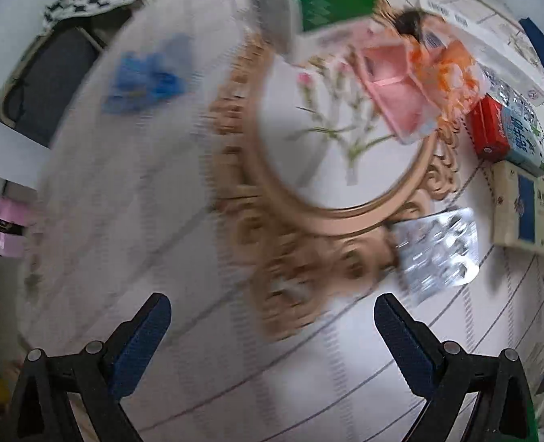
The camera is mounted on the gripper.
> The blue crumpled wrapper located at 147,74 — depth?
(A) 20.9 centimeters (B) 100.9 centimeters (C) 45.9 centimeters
(A)
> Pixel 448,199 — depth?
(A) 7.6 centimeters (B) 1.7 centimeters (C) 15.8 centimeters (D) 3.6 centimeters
(C)
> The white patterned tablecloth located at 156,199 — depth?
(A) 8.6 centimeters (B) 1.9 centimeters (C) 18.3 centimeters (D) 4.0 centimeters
(C)
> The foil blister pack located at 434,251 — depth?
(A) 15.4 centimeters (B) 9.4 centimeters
(A)
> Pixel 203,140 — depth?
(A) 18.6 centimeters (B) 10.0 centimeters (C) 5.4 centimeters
(A)
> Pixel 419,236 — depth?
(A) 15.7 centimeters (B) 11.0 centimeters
(A)
